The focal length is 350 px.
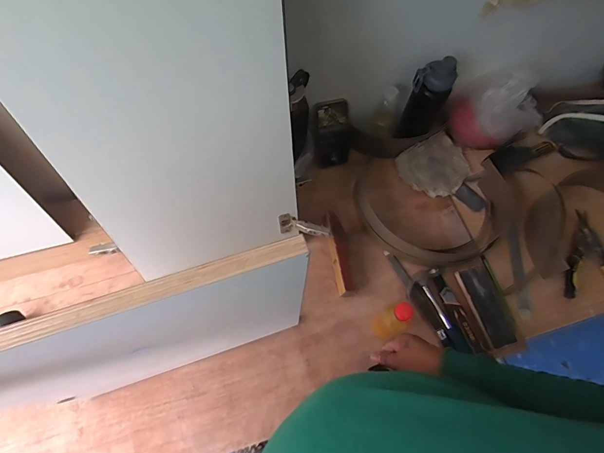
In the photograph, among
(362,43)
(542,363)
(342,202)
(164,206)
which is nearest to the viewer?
(164,206)

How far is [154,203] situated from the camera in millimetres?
623

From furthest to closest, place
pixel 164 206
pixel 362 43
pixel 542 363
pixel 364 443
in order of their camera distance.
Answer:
1. pixel 542 363
2. pixel 362 43
3. pixel 164 206
4. pixel 364 443

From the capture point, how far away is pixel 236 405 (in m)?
0.682

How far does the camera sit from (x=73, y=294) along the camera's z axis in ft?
2.492

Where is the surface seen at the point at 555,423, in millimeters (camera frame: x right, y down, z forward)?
(165, 128, 225)

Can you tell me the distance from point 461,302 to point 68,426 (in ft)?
2.705

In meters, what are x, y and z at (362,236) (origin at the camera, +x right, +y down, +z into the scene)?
(0.146, 0.025, 0.832)

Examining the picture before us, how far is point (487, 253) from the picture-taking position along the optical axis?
83.7 cm

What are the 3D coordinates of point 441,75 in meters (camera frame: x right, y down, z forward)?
(0.289, -0.315, 0.720)

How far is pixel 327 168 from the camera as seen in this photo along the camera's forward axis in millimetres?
893

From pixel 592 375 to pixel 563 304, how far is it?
0.721 m

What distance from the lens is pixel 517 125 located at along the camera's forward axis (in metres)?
0.843

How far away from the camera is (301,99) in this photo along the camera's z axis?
68.9 centimetres

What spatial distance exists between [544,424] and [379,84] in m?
0.718

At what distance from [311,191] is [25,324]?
650 millimetres

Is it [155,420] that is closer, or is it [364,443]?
[364,443]

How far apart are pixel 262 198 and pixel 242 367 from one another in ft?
1.135

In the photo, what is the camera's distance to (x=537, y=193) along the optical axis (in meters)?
0.879

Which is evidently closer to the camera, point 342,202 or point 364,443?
point 364,443

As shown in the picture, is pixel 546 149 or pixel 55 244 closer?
pixel 55 244

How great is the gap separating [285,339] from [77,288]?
1.554 ft

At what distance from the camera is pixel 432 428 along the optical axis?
25.0 centimetres
